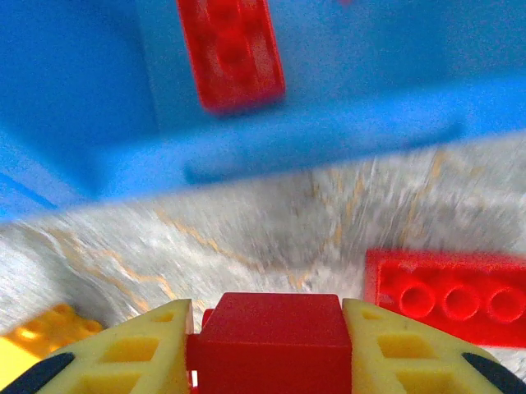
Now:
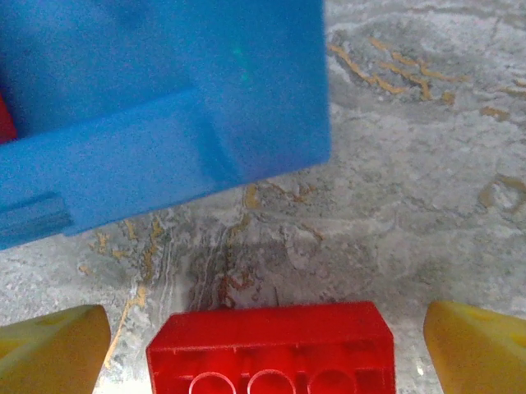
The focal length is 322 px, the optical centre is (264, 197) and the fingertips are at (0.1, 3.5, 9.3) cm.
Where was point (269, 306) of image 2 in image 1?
[437, 252]
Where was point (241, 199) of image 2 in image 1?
[427, 170]
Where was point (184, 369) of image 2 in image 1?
[395, 283]
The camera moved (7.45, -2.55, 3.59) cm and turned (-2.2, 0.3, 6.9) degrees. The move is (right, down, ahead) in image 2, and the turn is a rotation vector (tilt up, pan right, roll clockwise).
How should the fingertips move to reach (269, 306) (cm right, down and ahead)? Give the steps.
In image 1: (437, 252)
Lens distortion: small
Without the rotation = (437, 252) rotated by (2.2, -0.3, -6.9) degrees = (439, 218)
Shift in x = 439 − 269 = 170 px
Pixels from centre = 439 − 264 = 175 px
Depth = (focal length × move right − pixels from centre × move ahead) / shift = (322 × 7.45 − 175 × 3.59) / 170 = (2398.9 − 628.25) / 170 = 1770.65 / 170 = 10.4 cm
Right of the camera = (x − centre x) × depth / focal length = (269 − 264) × 10.4 / 322 = 0.2 cm
Down from the camera = (y − centre y) × depth / focal length = (306 − 197) × 10.4 / 322 = 3.5 cm
Offset = (right, down, depth) − fingertips = (0.2, 3.5, 10.4) − (0.1, 3.5, 9.3) = (0.1, 0.0, 1.1) cm
Between the fingers? maybe
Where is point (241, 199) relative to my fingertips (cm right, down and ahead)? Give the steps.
In image 1: (427, 170)
Lens distortion: small
Without the rotation = (427, 170) rotated by (2.2, -0.3, -6.9) degrees = (421, 138)
Shift in x = 421 − 241 = 180 px
Pixels from centre = 421 − 264 = 157 px
Depth = (focal length × move right − pixels from centre × move ahead) / shift = (322 × 7.45 − 157 × 3.59) / 180 = (2398.9 − 563.63) / 180 = 1835.27 / 180 = 10.2 cm
Right of the camera = (x − centre x) × depth / focal length = (241 − 264) × 10.2 / 322 = -0.7 cm
Down from the camera = (y − centre y) × depth / focal length = (199 − 197) × 10.2 / 322 = 0.1 cm
Offset = (right, down, depth) − fingertips = (-0.7, 0.1, 10.2) − (0.1, 3.5, 9.3) = (-0.8, -3.4, 0.9) cm
Between the fingers? no
